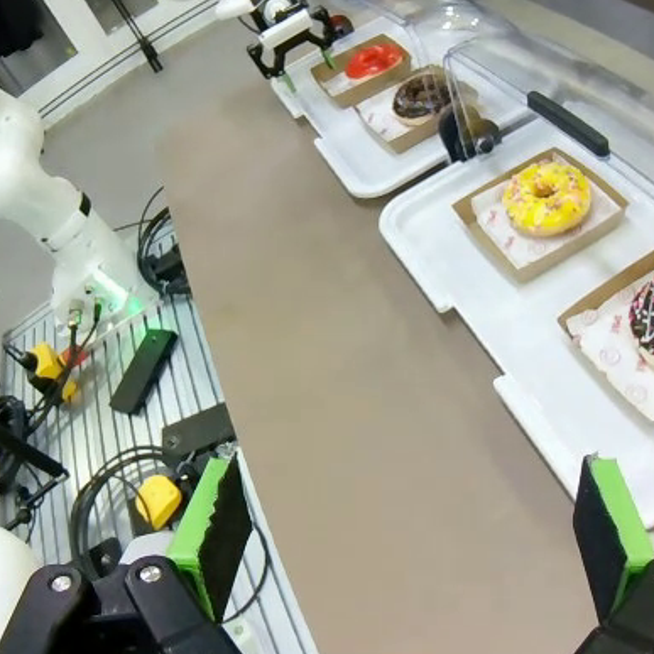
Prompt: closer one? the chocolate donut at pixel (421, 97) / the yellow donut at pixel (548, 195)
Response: For the chocolate donut at pixel (421, 97) versus the yellow donut at pixel (548, 195), closer to the camera is the yellow donut.

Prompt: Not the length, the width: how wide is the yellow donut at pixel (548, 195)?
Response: The width of the yellow donut at pixel (548, 195) is 91 millimetres.

